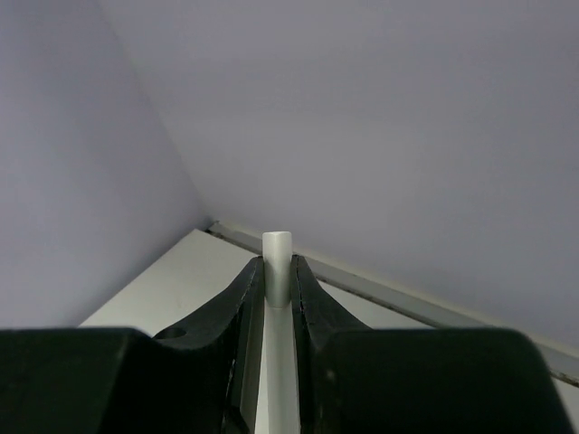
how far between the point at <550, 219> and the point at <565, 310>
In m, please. 0.100 m
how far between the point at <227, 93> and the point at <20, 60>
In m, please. 0.256 m
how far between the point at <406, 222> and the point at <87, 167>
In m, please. 0.451 m
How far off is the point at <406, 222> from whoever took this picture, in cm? 37.8 cm
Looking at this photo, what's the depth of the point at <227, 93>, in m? 0.445 m
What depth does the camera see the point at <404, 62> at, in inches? 10.8 in
